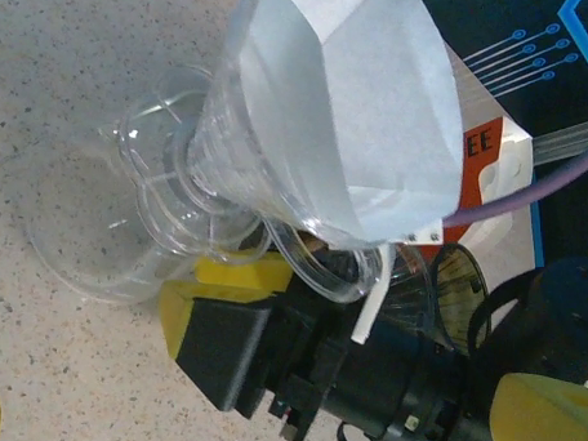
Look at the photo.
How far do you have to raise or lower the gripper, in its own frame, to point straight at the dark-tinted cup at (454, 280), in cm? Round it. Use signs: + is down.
20
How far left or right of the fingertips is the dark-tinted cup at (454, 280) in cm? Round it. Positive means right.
20
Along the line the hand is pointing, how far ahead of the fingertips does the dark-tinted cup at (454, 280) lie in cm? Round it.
34
